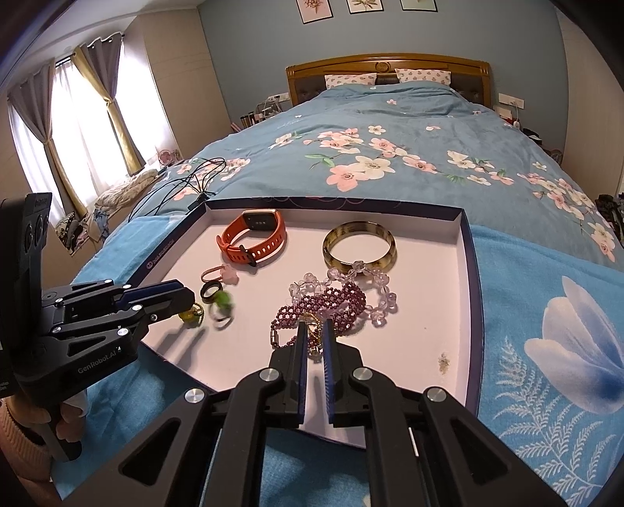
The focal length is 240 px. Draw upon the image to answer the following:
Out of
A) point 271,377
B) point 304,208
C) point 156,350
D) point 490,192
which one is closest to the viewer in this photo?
point 271,377

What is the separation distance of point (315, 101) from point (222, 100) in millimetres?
1533

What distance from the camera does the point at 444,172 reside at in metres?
0.45

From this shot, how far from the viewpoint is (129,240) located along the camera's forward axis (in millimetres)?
337

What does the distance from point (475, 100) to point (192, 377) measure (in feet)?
7.17

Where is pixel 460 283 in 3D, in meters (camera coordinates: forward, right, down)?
(0.156, 0.110, 0.010)

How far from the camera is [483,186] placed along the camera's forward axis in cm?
39.1

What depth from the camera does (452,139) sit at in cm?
65.6

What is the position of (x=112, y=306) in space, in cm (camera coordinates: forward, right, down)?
(13.7, -15.7, 2.8)

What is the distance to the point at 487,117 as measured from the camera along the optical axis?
867 mm

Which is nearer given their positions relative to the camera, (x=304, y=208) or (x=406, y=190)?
(x=304, y=208)

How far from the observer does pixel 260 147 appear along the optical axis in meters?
0.84

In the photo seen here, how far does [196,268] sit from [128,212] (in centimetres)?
207.0

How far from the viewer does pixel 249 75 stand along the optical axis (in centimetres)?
184.7

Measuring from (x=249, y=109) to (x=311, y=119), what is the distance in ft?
6.36

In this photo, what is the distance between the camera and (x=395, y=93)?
1.25 meters

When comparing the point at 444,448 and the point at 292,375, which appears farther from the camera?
the point at 292,375
